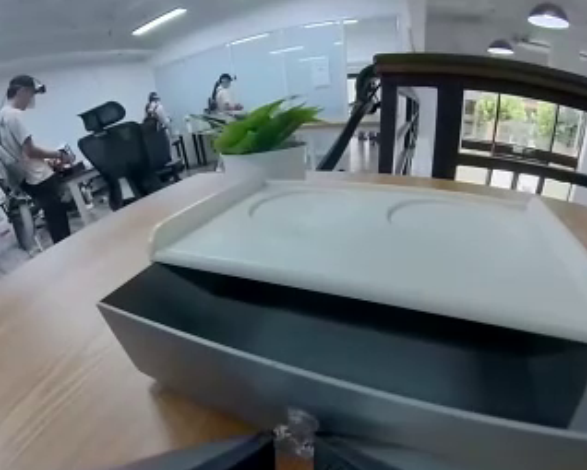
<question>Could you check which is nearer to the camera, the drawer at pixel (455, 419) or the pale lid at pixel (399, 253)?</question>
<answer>the drawer</answer>
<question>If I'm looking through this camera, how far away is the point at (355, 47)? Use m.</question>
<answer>roughly 4.364 meters</answer>
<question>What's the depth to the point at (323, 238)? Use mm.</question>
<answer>roughly 159 millimeters</answer>
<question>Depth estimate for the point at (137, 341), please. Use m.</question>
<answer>roughly 0.131 meters</answer>
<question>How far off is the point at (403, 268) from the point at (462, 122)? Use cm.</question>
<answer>roughly 67.2 centimeters</answer>
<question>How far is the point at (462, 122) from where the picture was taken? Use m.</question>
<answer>roughly 0.615 meters</answer>
